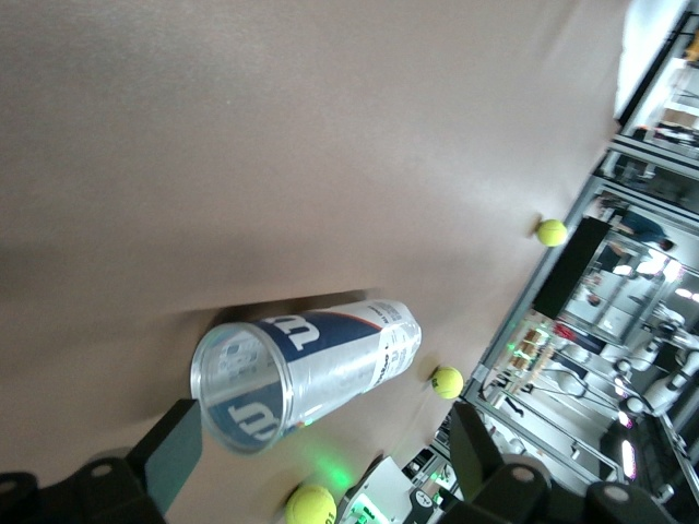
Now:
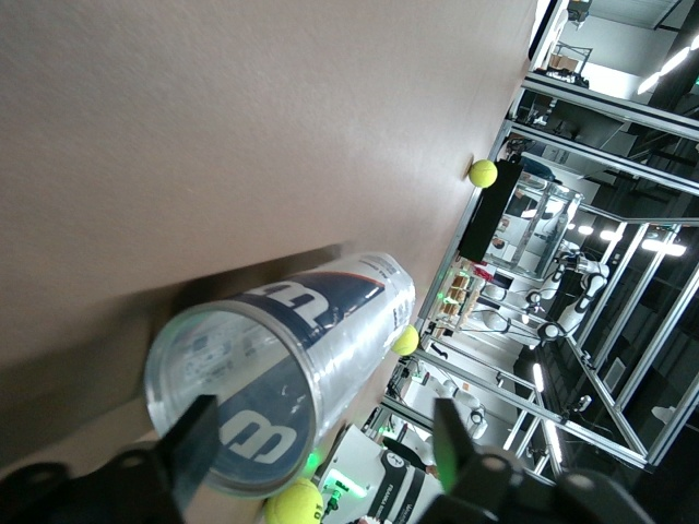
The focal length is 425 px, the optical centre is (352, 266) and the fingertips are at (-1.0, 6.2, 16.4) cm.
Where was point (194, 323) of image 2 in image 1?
[228, 335]
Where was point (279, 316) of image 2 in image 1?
[276, 338]
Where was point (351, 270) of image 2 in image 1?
[355, 313]
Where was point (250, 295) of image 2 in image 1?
[264, 322]
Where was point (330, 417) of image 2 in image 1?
[300, 415]
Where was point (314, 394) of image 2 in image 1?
[285, 396]
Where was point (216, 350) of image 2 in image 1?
[245, 357]
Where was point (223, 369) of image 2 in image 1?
[248, 371]
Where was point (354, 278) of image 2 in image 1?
[352, 320]
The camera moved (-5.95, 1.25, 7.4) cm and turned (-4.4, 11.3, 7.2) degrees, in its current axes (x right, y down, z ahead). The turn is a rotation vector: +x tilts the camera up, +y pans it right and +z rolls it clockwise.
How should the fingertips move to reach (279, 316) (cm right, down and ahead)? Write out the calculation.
Same point in image 1: (276, 338)
Lens distortion: small
With the camera's turn undone = (276, 338) rotated by (4.4, -11.3, -7.2) degrees = (195, 323)
Shift in x = 195 - 279 = -84 px
Pixels from centre = 195 - 352 = -157 px
Depth = (focal length * move right - pixels from centre * move ahead) / shift = (425 * (-5.95) - (-157) * 7.4) / (-84) = (-2528.75 - (-1161.8)) / (-84) = -1366.95 / (-84) = 16.3 cm
Right of the camera = (x - centre x) * depth / focal length = (279 - 352) * 16.3 / 425 = -2.8 cm
Down from the camera = (y - centre y) * depth / focal length = (316 - 266) * 16.3 / 425 = 1.9 cm
Offset = (right, down, depth) - fingertips = (-2.8, 1.9, 16.3) - (-1.0, 6.2, 16.4) = (-1.8, -4.3, -0.1) cm
Between the fingers? no
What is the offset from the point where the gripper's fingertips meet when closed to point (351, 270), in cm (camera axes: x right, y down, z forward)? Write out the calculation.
Same point in image 1: (355, 313)
Lens distortion: small
With the camera's turn undone = (355, 313) rotated by (4.4, -11.3, -7.2) degrees = (275, 285)
Shift in x = 275 - 351 = -76 px
Pixels from centre = 275 - 352 = -77 px
Depth = (focal length * move right - pixels from centre * move ahead) / shift = (425 * (-5.95) - (-77) * 7.4) / (-76) = (-2528.75 - (-569.8)) / (-76) = -1958.95 / (-76) = 25.8 cm
Right of the camera = (x - centre x) * depth / focal length = (351 - 352) * 25.8 / 425 = -0.1 cm
Down from the camera = (y - centre y) * depth / focal length = (270 - 266) * 25.8 / 425 = 0.2 cm
Offset = (right, down, depth) - fingertips = (-0.1, 0.2, 25.8) - (-1.0, 6.2, 16.4) = (0.9, -6.0, 9.4) cm
Between the fingers? no
